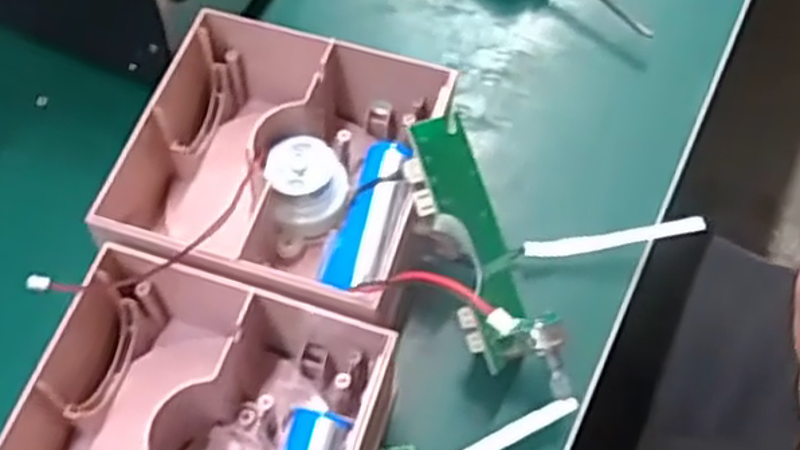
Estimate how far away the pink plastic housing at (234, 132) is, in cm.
33.4
